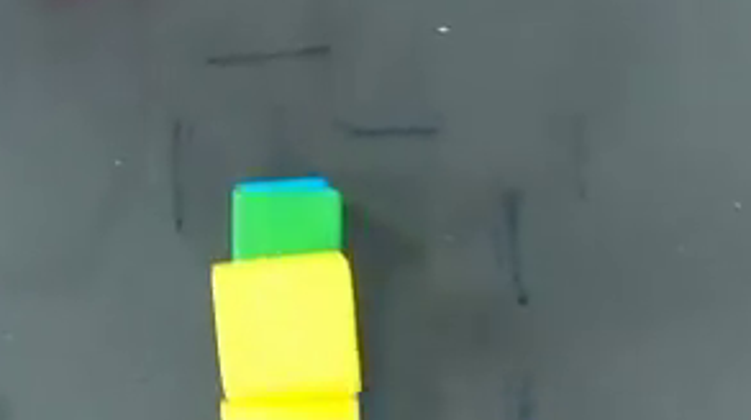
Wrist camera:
Query: Planning a pinch grasp: is the placed yellow cube @ column 285, row 311 narrower than the 1 centimeter finger gap? Write 1 for yes and 0 for no.
Result: 0
Query: Given the green cube @ column 280, row 218 and the placed yellow cube @ column 285, row 311, return the one closer to the camera.
Result: placed yellow cube
